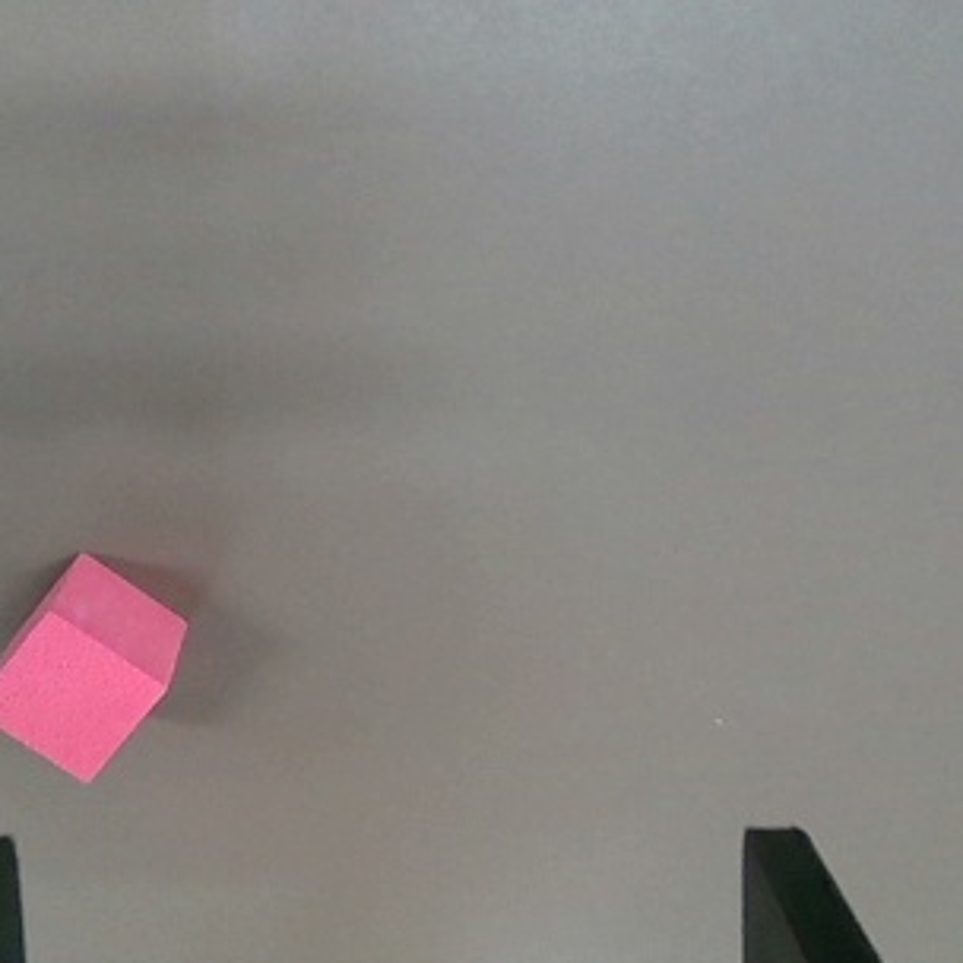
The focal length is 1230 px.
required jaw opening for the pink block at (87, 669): 62 mm
